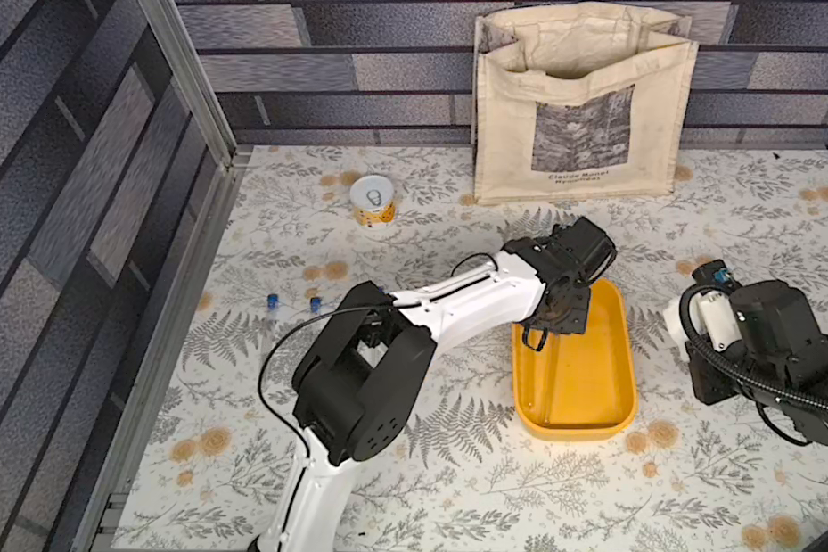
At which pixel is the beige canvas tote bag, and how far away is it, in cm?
(580, 100), 95.0 cm
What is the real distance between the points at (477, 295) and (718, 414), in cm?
48.8
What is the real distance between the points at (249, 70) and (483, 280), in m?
0.728
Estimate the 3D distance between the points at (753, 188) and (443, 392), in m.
0.668
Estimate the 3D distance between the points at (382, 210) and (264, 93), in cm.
34.2
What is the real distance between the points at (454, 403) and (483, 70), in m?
0.485
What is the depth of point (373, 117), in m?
1.226
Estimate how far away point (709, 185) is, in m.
1.183
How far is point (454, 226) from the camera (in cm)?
112.1
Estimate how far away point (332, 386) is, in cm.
55.2
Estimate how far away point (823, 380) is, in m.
0.572
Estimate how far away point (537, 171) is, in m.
1.090
